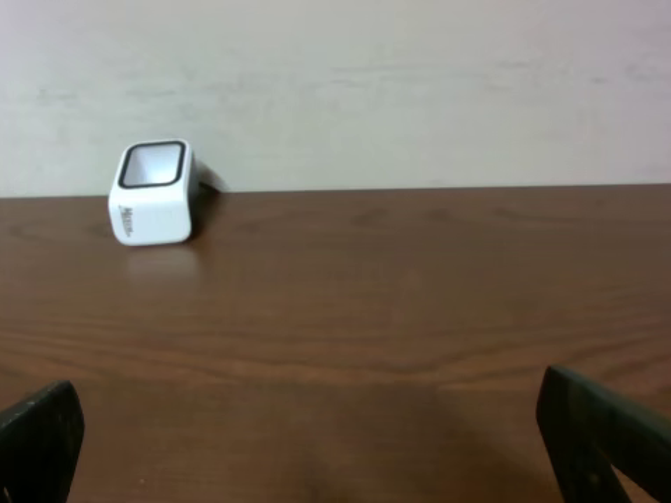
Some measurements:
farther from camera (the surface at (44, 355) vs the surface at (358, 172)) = surface at (358, 172)
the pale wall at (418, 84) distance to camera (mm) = 522
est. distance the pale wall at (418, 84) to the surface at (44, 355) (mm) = 463
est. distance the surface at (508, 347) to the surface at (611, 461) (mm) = 277
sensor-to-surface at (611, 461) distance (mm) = 78
